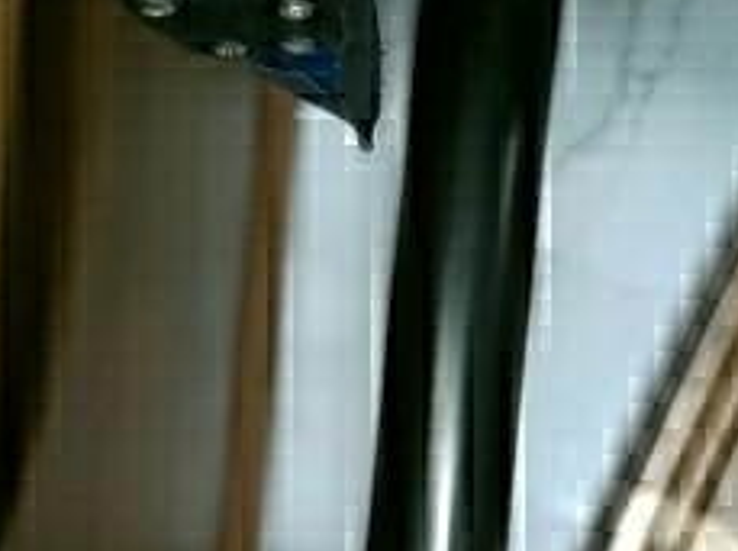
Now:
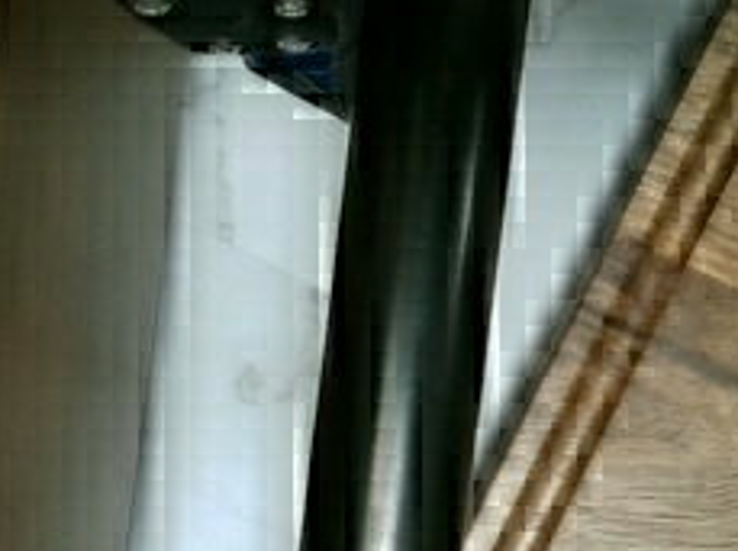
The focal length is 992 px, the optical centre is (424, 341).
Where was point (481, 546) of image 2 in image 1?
[662, 468]
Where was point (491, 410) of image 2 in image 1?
[671, 333]
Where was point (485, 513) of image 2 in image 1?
[664, 435]
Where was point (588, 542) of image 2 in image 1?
out of view
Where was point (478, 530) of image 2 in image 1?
[659, 452]
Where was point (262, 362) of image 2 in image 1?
hidden
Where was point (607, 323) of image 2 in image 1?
out of view
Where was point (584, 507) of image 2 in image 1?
out of view
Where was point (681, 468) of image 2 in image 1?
out of view
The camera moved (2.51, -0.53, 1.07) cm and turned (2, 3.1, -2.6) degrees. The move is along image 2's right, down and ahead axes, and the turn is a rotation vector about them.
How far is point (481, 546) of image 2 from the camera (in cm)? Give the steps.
Same point in image 1: (662, 468)
Lens distortion: small
Without the rotation = (662, 468) rotated by (-2, -3.1, 2.6) degrees = (600, 511)
Shift in x = 600 − 481 = 119 px
Pixels from centre = 600 − 424 = 176 px
Depth = (focal length × move right − pixels from centre × move ahead) ÷ shift = (992 × 2.51 − 176 × 1.07) ÷ 119 = (2489.92 − 188.32) ÷ 119 = 2301.6 ÷ 119 = 19.3 cm
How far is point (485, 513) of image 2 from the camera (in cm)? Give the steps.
Same point in image 1: (664, 435)
Lens distortion: small
Without the rotation = (664, 435) rotated by (-2, -3.1, 2.6) degrees = (604, 478)
Shift in x = 604 − 485 = 119 px
Pixels from centre = 604 − 424 = 180 px
Depth = (focal length × move right − pixels from centre × move ahead) ÷ shift = (992 × 2.51 − 180 × 1.07) ÷ 119 = (2489.92 − 192.6) ÷ 119 = 2297.32 ÷ 119 = 19.3 cm
